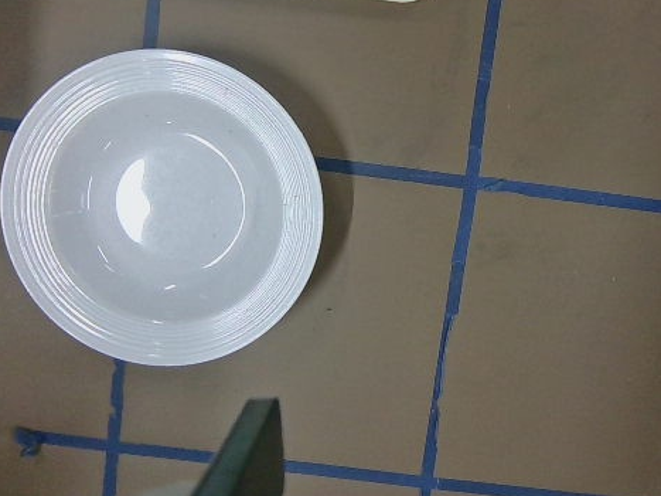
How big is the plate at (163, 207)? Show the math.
True span ≈ 22.2 cm
Edges: (0, 208), (323, 208)
Span in the image = 323 - 0 = 323 px
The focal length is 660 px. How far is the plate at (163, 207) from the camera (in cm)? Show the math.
Distance = focal length · true span / span in the image = 660 · 22.2 / 323 = 45.4 cm
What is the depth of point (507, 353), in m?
0.507
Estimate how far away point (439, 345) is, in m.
0.505
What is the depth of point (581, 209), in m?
0.496
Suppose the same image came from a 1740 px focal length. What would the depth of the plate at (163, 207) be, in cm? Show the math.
Distance = focal length · true span / span in the image = 1740 · 22.2 / 323 = 119.6 cm
